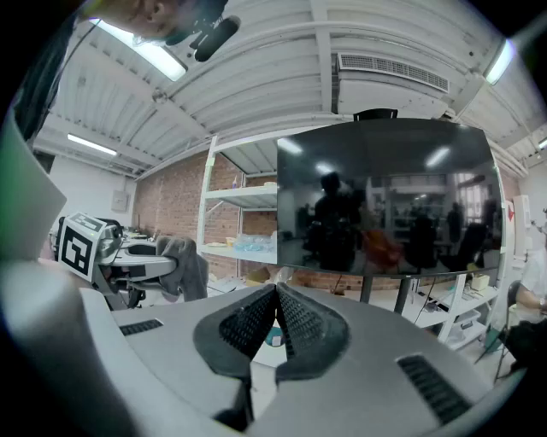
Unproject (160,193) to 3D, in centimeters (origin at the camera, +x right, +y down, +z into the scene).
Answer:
(-267.4, -67.5, 232.6)

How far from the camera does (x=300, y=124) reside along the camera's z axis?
60.30 inches

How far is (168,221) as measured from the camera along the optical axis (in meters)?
2.103

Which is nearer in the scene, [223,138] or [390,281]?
[390,281]

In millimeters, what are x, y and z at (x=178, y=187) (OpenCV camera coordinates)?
(-1921, -688, 2104)

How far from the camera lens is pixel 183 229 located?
193.8 centimetres

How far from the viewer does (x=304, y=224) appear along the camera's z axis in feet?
2.021

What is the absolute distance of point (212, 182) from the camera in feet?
5.986

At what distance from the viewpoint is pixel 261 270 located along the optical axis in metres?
1.081

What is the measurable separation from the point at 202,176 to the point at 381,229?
2.354m

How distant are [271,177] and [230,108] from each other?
1.351 metres

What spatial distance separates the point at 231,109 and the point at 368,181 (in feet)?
7.182

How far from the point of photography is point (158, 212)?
2268 mm

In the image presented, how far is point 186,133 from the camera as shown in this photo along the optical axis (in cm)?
191.2

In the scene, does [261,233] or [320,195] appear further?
[261,233]

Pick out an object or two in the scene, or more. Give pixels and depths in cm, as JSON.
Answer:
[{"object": "TV screen", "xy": [389, 201], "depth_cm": 43.4}]

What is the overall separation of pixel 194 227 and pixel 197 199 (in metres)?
0.459

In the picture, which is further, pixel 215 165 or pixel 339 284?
pixel 215 165
